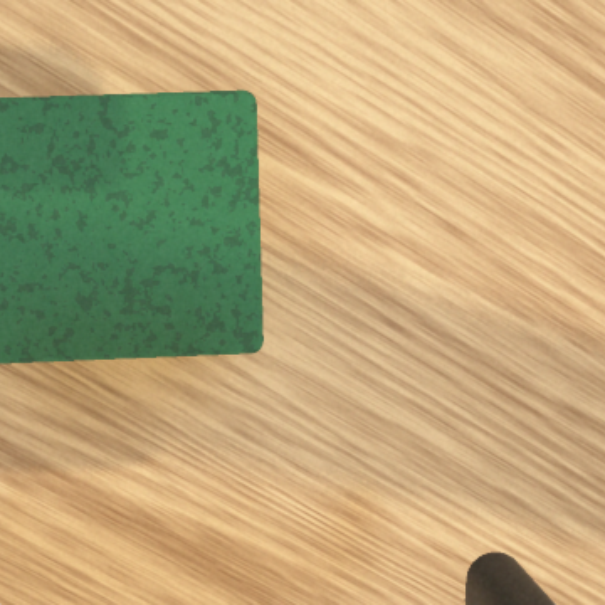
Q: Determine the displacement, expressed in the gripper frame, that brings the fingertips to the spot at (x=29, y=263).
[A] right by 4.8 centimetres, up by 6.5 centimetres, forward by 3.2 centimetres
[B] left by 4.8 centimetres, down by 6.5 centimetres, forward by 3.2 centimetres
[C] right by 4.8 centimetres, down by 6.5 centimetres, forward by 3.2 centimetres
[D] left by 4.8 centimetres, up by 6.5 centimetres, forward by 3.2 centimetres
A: D
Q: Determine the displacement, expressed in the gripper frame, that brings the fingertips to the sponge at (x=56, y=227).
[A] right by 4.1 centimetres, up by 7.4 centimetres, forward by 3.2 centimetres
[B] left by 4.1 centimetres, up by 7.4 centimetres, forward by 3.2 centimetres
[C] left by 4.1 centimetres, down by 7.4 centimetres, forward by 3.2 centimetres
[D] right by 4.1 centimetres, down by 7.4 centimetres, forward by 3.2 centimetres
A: B
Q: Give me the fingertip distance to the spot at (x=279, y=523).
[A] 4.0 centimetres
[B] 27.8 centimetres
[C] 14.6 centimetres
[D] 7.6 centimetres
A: D
